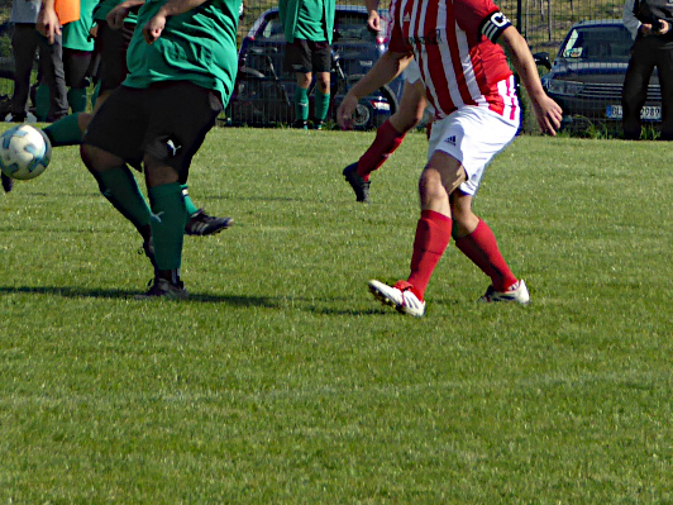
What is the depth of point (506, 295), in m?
14.08
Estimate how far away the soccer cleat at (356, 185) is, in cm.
1940.0
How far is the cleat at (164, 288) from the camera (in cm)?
1397.0
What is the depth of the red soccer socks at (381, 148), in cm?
1930.0
